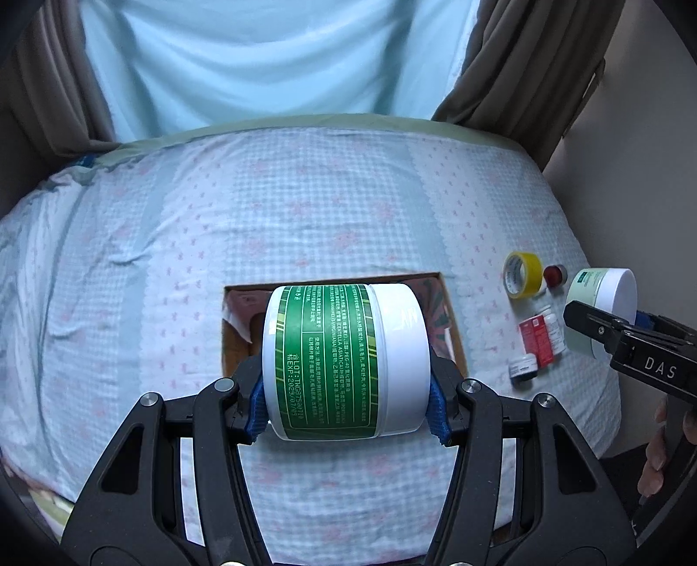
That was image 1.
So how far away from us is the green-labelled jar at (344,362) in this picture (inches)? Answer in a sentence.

The green-labelled jar at (344,362) sits about 3.0 inches away.

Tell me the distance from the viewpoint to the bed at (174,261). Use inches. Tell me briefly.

Estimated at 17.2 inches.

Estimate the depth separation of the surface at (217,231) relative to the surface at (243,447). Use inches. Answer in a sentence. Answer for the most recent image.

That's about 6.1 inches.

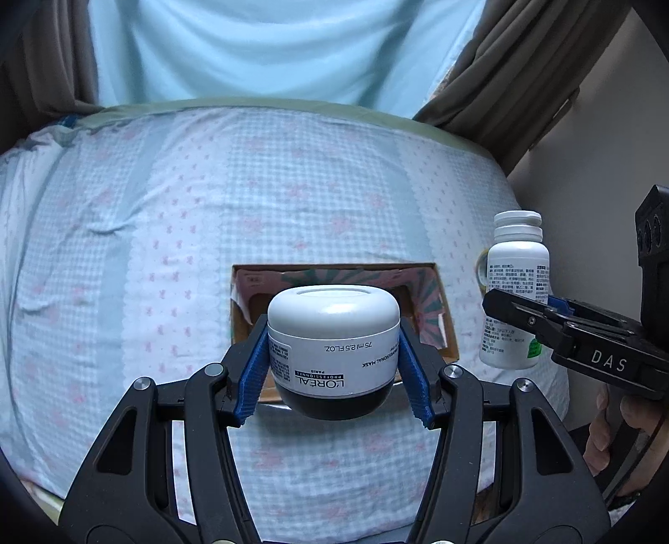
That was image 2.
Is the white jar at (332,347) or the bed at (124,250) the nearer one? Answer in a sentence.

The nearer one is the white jar.

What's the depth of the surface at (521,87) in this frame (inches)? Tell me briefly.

21.9 inches from the camera.

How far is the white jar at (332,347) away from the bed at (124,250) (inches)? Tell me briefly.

Close to 18.3 inches.

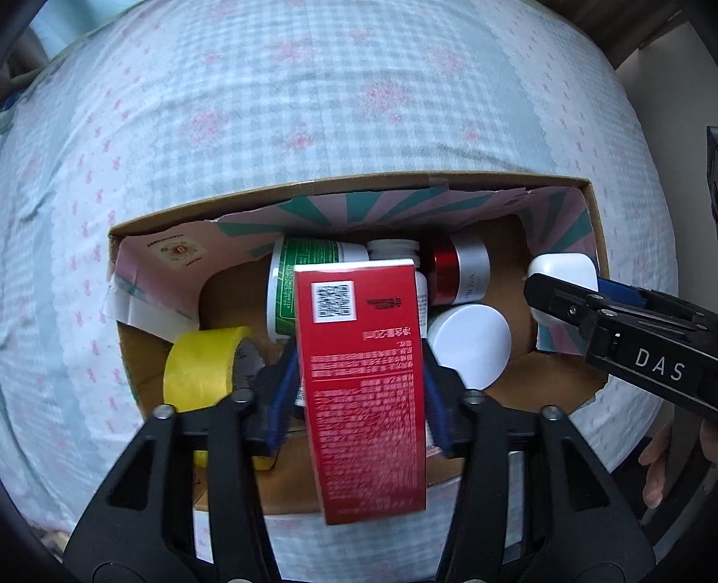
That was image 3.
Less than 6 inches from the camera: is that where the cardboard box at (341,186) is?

Yes.

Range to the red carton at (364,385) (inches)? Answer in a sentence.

That's 3.1 inches.

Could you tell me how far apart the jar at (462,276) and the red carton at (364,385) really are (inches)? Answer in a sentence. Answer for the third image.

It's about 4.7 inches.

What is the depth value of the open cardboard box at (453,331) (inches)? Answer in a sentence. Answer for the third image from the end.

I'd say 13.5 inches.

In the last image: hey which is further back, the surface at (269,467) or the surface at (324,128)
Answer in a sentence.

It's the surface at (324,128).

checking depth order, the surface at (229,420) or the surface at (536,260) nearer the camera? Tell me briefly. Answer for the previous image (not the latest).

Looks like the surface at (229,420).

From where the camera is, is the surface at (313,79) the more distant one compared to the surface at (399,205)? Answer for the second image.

Yes.

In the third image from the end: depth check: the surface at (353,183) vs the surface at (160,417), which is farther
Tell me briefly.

the surface at (353,183)

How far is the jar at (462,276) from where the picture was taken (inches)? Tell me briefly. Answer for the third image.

6.8 inches from the camera.

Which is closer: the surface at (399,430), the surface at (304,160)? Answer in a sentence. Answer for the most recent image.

The surface at (399,430) is closer to the camera.

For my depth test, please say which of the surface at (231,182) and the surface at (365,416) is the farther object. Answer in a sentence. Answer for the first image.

The farther one is the surface at (231,182).

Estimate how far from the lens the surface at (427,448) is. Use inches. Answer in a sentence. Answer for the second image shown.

The camera is 13.6 inches from the surface at (427,448).

